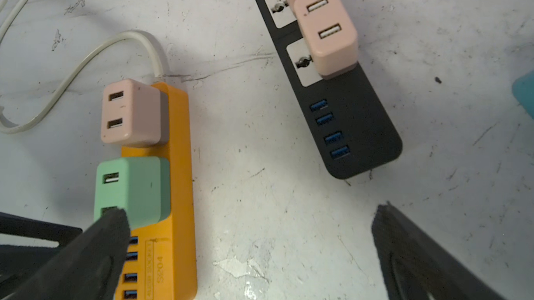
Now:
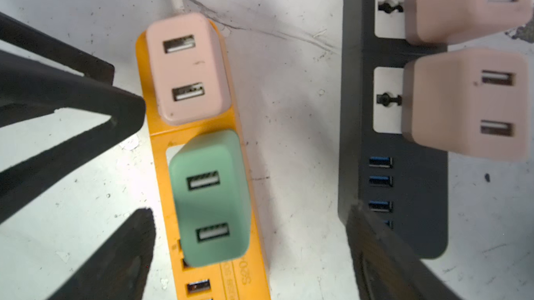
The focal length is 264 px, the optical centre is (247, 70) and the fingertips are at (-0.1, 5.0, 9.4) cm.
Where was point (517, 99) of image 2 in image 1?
[333, 9]
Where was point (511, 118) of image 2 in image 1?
[336, 20]
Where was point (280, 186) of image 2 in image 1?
[275, 171]
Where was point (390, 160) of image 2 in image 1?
[326, 101]
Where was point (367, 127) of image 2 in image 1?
[298, 87]
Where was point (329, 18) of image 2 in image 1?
[261, 37]
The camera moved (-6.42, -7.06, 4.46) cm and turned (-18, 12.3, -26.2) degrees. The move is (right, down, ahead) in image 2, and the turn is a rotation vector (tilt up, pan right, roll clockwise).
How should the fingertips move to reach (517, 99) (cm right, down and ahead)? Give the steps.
Match in image 1: (333, 9)
Lens distortion: small
Corrected for the turn = (333, 9) rotated by (18, -12.3, 26.2) degrees = (318, -43)
Shift in x = 318 - 517 = -199 px
Pixels from centre = 318 - 247 = 71 px
Depth = (focal length × move right - pixels from centre × move ahead) / shift = (264 × (-6.42) - 71 × 4.46) / (-199) = (-1694.88 - 316.66) / (-199) = -2011.54 / (-199) = 10.1 cm
Right of the camera = (x - centre x) × depth / focal length = (517 - 247) × 10.1 / 264 = 10.3 cm
Down from the camera = (y - centre y) × depth / focal length = (99 - 70) × 10.1 / 264 = 1.1 cm
Offset = (right, down, depth) - fingertips = (10.3, 1.1, 10.1) - (-0.1, 5.0, 9.4) = (10.4, -3.9, 0.7) cm
Between the fingers? no
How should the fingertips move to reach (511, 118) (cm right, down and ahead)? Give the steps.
Match in image 1: (336, 20)
Lens distortion: small
Corrected for the turn = (336, 20) rotated by (18, -12.3, 26.2) degrees = (315, -30)
Shift in x = 315 - 511 = -196 px
Pixels from centre = 315 - 247 = 68 px
Depth = (focal length × move right - pixels from centre × move ahead) / shift = (264 × (-6.42) - 68 × 4.46) / (-196) = (-1694.88 - 303.28) / (-196) = -1998.16 / (-196) = 10.2 cm
Right of the camera = (x - centre x) × depth / focal length = (511 - 247) × 10.2 / 264 = 10.2 cm
Down from the camera = (y - centre y) × depth / focal length = (118 - 70) × 10.2 / 264 = 1.9 cm
Offset = (right, down, depth) - fingertips = (10.2, 1.9, 10.2) - (-0.1, 5.0, 9.4) = (10.3, -3.1, 0.8) cm
Between the fingers? no
